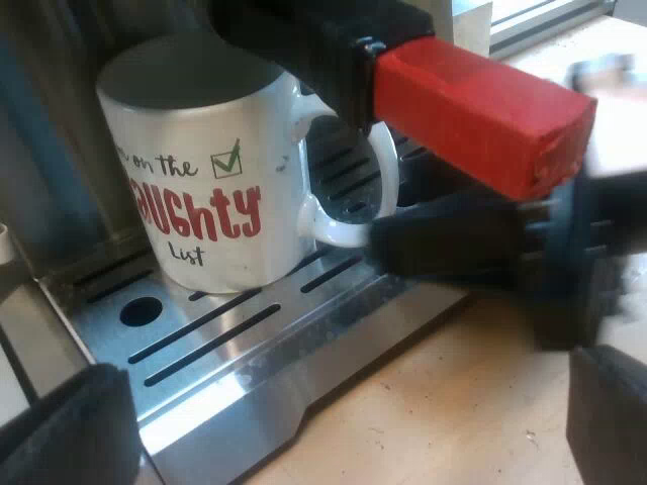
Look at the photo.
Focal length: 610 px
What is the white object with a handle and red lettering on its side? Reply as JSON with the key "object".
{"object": "mug"}
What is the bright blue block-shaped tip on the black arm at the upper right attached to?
The block-shaped tip is red, not blue, and it is attached to a black arm part.
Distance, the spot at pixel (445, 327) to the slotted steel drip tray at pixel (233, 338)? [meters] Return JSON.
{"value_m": 0.123}
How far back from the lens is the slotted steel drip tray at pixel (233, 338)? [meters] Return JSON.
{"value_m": 0.261}
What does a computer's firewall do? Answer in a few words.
Filters network traffic
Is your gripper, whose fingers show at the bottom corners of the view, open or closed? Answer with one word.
Open
